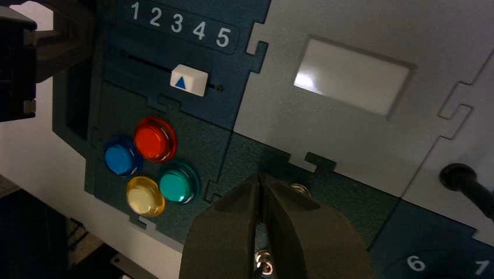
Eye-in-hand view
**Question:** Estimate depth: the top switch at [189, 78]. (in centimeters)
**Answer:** 13.8 cm

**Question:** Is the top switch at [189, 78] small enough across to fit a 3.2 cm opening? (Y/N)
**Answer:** Y

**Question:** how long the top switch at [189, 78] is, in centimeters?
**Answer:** 2.0 cm

